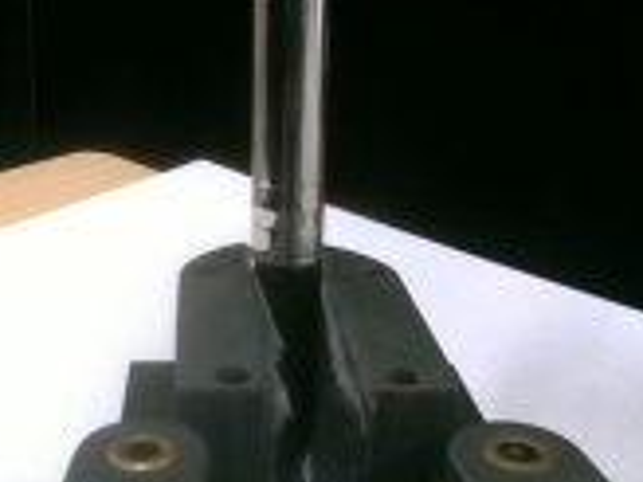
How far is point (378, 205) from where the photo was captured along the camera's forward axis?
128.3 cm

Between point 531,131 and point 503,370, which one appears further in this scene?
point 531,131

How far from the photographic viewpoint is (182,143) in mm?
1441

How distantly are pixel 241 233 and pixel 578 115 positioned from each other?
70.9 cm

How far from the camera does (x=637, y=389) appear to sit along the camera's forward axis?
0.443 m

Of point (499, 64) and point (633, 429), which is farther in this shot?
point (499, 64)

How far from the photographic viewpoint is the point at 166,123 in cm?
144.5

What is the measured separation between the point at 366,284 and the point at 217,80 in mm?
1310

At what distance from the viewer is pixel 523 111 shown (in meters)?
1.146

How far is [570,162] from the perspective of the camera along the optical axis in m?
1.134

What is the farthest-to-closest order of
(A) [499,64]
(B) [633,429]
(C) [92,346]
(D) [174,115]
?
(D) [174,115], (A) [499,64], (B) [633,429], (C) [92,346]

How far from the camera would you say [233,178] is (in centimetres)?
61.2

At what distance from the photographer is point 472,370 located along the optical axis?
1.391 feet

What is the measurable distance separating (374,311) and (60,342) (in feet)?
0.975

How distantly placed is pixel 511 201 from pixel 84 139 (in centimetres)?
79.3

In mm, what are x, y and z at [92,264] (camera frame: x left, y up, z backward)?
(122, -12, -439)

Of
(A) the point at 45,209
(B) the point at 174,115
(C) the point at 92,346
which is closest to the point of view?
(C) the point at 92,346

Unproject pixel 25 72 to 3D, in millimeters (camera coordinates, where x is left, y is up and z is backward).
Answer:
(520, 297, -1445)

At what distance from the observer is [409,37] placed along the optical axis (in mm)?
1194

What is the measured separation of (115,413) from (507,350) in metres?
0.215

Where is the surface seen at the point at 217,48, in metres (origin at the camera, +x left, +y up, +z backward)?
(0.169, 0.306, -1.358)

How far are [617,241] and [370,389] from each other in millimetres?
1115
